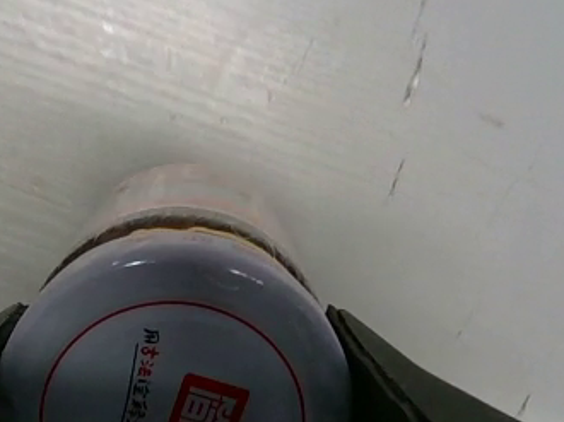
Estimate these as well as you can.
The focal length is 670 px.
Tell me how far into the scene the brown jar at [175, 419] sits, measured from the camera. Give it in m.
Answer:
Roughly 0.107 m from the viewpoint.
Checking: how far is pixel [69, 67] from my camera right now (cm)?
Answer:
Around 21.1 cm.
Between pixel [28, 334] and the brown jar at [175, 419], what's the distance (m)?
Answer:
Somewhere around 0.028 m.
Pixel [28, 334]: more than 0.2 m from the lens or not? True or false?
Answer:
False
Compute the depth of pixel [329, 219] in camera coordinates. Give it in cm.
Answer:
Its depth is about 23.5 cm.
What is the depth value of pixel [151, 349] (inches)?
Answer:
Around 4.1 in.
